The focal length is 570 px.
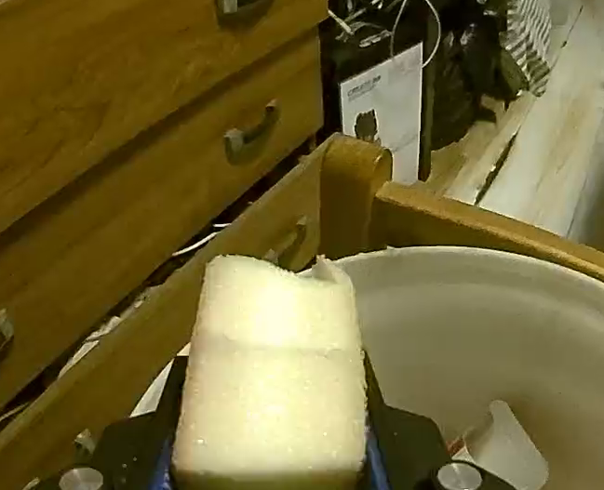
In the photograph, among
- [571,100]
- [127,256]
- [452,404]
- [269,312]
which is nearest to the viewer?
[269,312]

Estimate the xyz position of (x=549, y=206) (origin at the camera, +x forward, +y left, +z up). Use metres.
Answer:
(1.106, -0.514, 0.077)

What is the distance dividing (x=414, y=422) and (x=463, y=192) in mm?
1106

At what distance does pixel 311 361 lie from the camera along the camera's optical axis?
10.1cm

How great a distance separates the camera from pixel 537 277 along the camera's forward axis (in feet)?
0.784

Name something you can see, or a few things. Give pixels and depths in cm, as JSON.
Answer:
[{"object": "foam block", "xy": [273, 399], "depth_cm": 9.4}, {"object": "white bin", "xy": [594, 366], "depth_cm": 23.4}]

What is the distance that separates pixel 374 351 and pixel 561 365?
0.301 feet

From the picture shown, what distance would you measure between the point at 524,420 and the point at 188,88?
48.0 centimetres

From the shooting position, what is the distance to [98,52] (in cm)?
47.8

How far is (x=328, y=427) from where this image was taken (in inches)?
3.62

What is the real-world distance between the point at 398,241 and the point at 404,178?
32.89 inches

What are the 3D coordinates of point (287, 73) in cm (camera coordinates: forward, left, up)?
(76.5, 1.9, 23.6)

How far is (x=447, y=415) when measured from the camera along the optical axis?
0.298 metres

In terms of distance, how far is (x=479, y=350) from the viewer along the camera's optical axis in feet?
0.874

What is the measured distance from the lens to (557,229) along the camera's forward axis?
1.057m

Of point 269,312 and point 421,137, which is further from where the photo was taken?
point 421,137

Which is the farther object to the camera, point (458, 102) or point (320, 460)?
point (458, 102)

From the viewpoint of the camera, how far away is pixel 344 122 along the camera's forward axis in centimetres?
91.0
